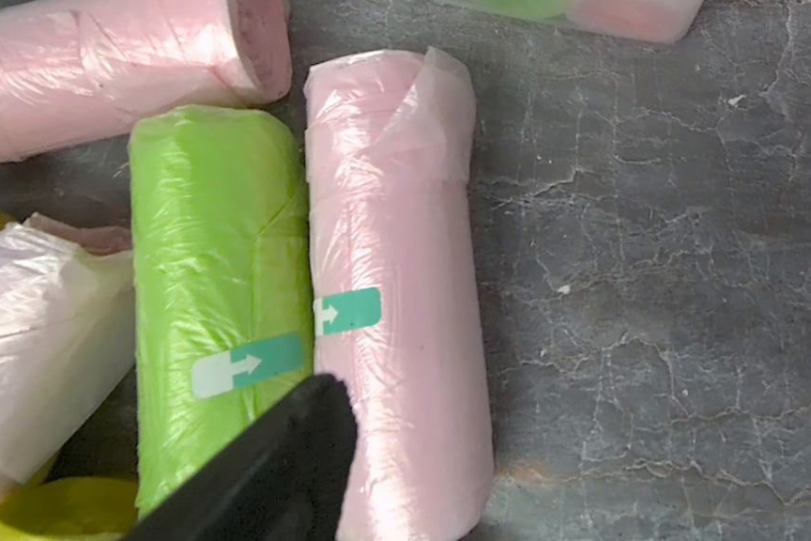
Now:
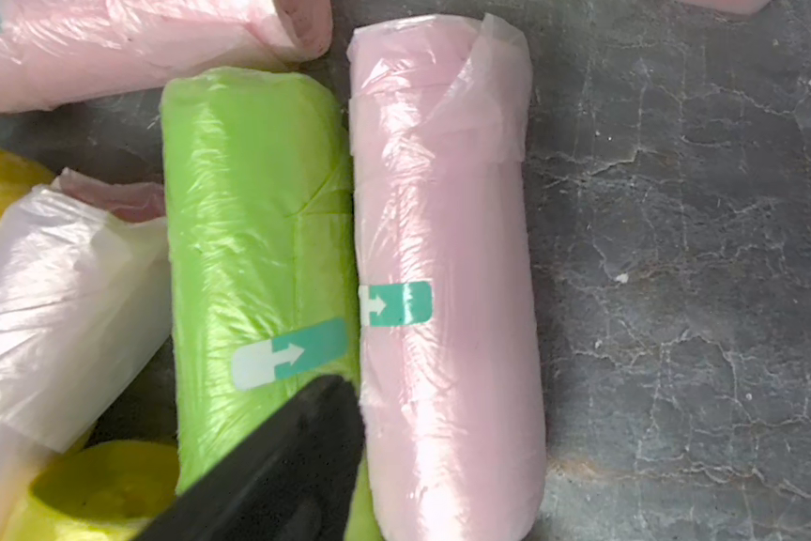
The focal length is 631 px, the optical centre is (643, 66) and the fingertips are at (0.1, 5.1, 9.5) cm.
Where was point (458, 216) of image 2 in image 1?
[405, 228]
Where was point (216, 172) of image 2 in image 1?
[180, 198]
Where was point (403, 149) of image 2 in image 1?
[354, 169]
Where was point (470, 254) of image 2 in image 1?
[417, 262]
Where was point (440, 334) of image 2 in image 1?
[388, 335]
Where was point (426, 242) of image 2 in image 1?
[375, 252]
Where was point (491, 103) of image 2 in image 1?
[435, 126]
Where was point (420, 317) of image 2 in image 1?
[370, 321]
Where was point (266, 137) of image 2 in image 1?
[227, 167]
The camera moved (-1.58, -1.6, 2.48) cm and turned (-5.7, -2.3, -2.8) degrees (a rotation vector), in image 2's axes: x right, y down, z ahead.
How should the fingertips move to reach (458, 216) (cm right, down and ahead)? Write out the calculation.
In image 1: (405, 228)
Lens distortion: small
Without the rotation = (405, 228) rotated by (5.7, 2.3, 2.8) degrees = (432, 150)
Parallax in y = 150 - 216 = -66 px
Pixels from centre = 150 - 66 = 84 px
Depth = (focal length * move down - pixels from centre * move ahead) / parallax = (631 * (-1.6) - 84 * 2.48) / (-66) = (-1009.6 - 208.32) / (-66) = -1217.92 / (-66) = 18.5 cm
Right of the camera ≈ -5.4 cm
Down from the camera ≈ 4.1 cm
From the fingertips = (right, down, depth) - fingertips = (-5.4, 4.1, 18.5) - (0.1, 5.1, 9.5) = (-5.5, -1.0, 9.0) cm
Between the fingers? no
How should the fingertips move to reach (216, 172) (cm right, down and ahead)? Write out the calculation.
In image 1: (180, 198)
Lens distortion: small
Without the rotation = (180, 198) rotated by (5.7, 2.3, 2.8) degrees = (220, 110)
Parallax in y = 110 - 172 = -62 px
Pixels from centre = 110 - 66 = 44 px
Depth = (focal length * move down - pixels from centre * move ahead) / parallax = (631 * (-1.6) - 44 * 2.48) / (-62) = (-1009.6 - 109.12) / (-62) = -1118.72 / (-62) = 18.0 cm
Right of the camera = (x - centre x) * depth / focal length = (216 - 643) * 18.0 / 631 = -12.2 cm
Down from the camera = (y - centre y) * depth / focal length = (172 - 66) * 18.0 / 631 = 3.0 cm
From the fingertips = (right, down, depth) - fingertips = (-12.2, 3.0, 18.0) - (0.1, 5.1, 9.5) = (-12.3, -2.1, 8.5) cm
Between the fingers? no
